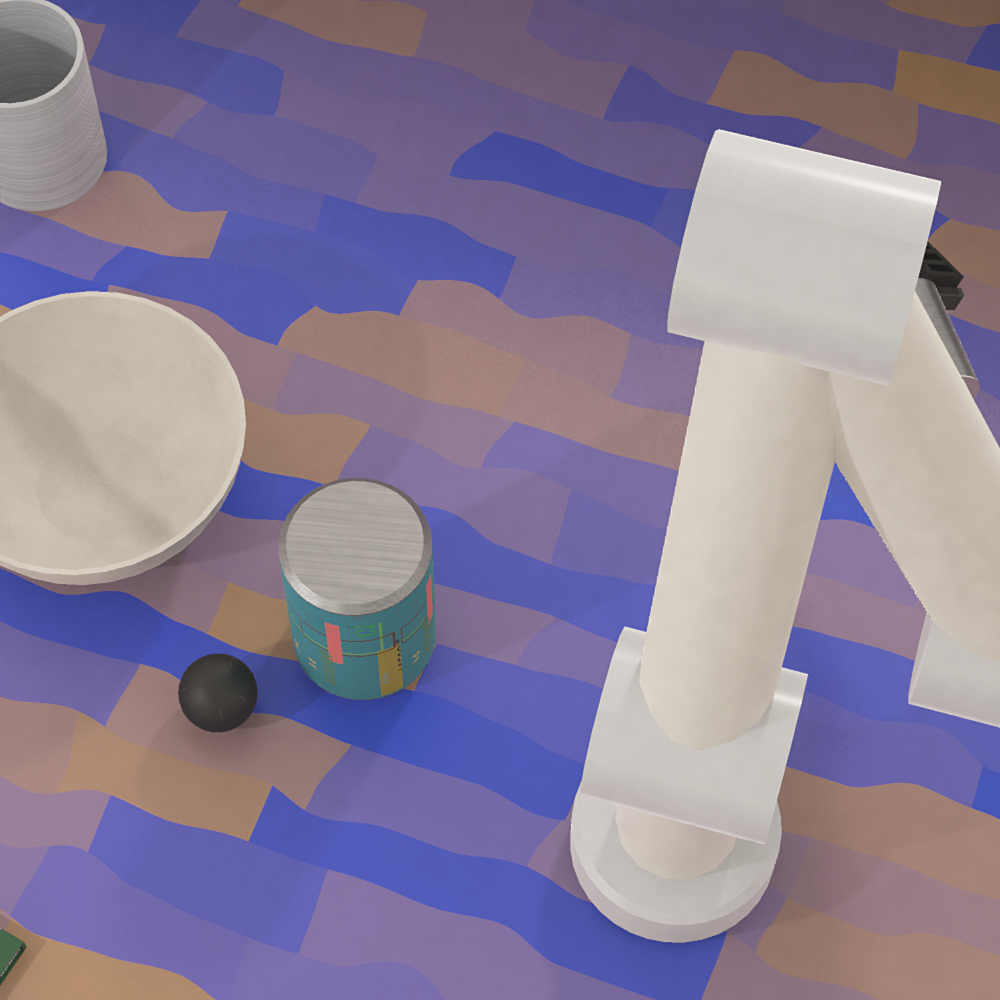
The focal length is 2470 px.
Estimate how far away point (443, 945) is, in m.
1.204
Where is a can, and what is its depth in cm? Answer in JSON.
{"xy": [359, 587], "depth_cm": 117.2}
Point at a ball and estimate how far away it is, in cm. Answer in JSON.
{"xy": [217, 692], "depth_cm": 122.4}
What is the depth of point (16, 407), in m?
1.321
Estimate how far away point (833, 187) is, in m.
0.884
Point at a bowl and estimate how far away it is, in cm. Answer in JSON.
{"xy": [110, 436], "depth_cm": 133.1}
